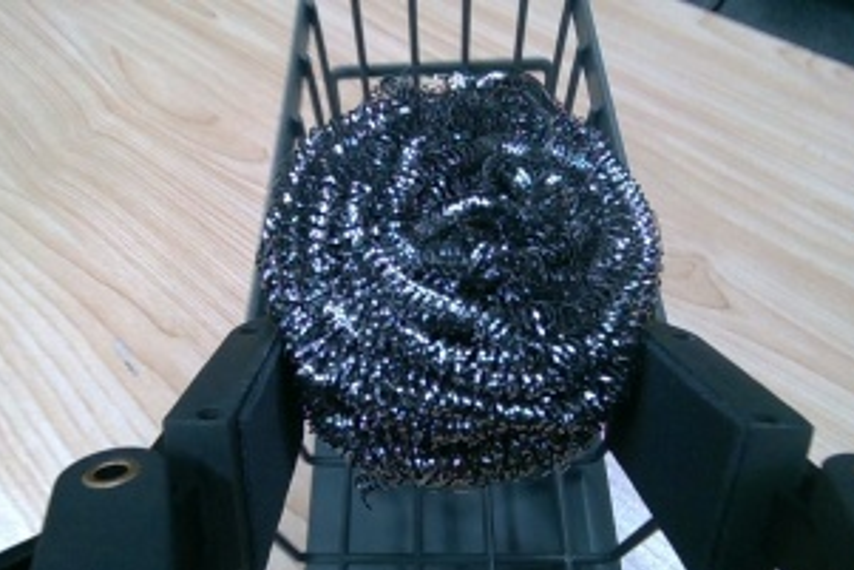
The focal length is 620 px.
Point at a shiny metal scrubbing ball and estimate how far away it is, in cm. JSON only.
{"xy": [461, 248], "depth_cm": 8.9}
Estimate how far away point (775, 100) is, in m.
0.309
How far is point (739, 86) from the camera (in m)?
0.316
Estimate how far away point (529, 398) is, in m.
0.085
